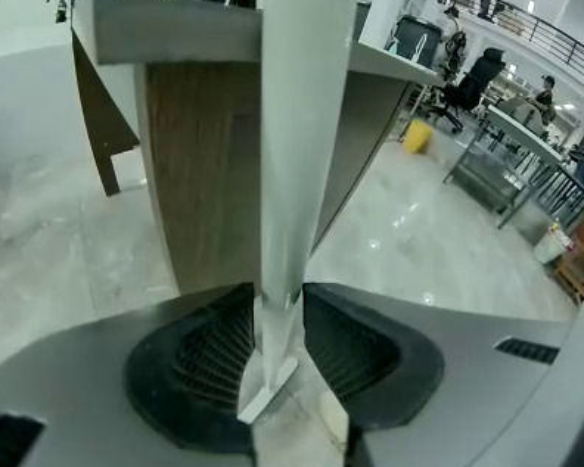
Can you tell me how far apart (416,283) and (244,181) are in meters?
1.09

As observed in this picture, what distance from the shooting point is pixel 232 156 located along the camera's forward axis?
12.9cm

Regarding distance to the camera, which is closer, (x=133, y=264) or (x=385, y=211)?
(x=133, y=264)

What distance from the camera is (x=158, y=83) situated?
0.07 meters

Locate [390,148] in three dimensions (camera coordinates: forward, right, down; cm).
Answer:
(193.0, 95.2, -77.7)

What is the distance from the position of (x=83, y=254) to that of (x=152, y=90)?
2.950 feet

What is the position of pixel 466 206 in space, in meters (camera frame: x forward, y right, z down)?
(1.655, 1.490, -0.150)

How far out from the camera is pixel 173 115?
0.08 m

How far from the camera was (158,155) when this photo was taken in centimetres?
9.1

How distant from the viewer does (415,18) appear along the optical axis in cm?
159.5

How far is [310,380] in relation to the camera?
664 millimetres

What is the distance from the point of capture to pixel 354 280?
3.059 ft

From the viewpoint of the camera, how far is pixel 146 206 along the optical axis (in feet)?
2.72

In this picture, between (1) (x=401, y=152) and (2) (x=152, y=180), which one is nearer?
(2) (x=152, y=180)

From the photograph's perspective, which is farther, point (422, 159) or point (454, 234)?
point (422, 159)

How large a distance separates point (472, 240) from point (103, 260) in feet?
6.68

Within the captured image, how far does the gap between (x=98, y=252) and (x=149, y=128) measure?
0.86m
